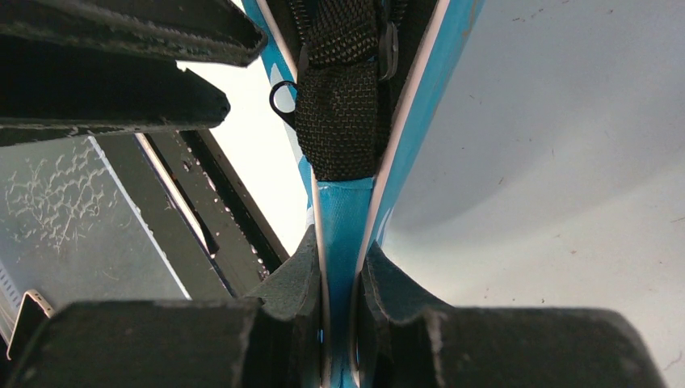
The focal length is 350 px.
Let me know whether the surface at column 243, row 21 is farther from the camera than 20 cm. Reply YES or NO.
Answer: NO.
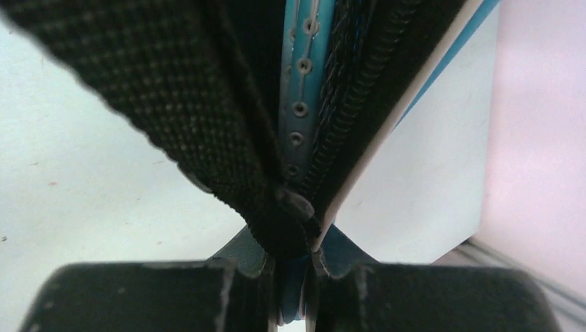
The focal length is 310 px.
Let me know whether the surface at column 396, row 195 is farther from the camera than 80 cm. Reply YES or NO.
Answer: NO.
